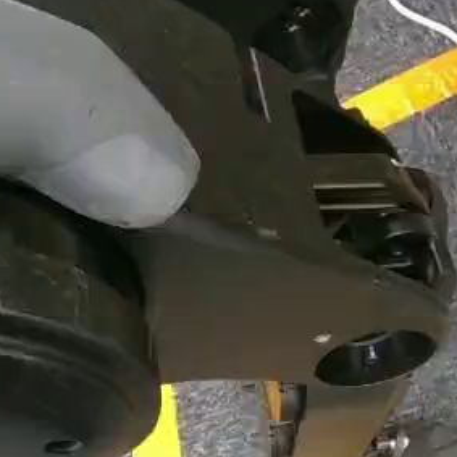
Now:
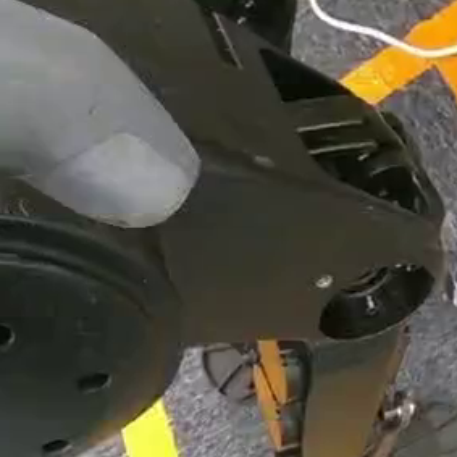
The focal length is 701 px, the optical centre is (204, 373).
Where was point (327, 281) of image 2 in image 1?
[325, 338]
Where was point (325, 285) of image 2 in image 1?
[323, 340]
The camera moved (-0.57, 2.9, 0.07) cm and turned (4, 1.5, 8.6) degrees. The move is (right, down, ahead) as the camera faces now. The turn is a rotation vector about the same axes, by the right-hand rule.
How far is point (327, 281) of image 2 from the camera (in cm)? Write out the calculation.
Same point in image 1: (325, 338)
Lens distortion: small
Corrected for the turn = (325, 338) rotated by (-4, -1.5, -8.6) degrees = (303, 371)
Disparity in y = 371 - 281 = 90 px
Pixels from centre = 371 - 373 = -2 px
Depth = (focal length · move down - pixels from centre · move ahead) / disparity = (701 · 2.9 - (-2) · 0.07) / 90 = (2032.9 - (-0.14)) / 90 = 2033.04 / 90 = 22.6 cm
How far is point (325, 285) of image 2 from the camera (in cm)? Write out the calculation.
Same point in image 1: (323, 340)
Lens distortion: small
Corrected for the turn = (323, 340) rotated by (-4, -1.5, -8.6) degrees = (302, 373)
Disparity in y = 373 - 285 = 88 px
Pixels from centre = 373 - 373 = 0 px
Depth = (focal length · move down - pixels from centre · move ahead) / disparity = (701 · 2.9 - 0 · 0.07) / 88 = (2032.9 - 0) / 88 = 2032.9 / 88 = 23.1 cm
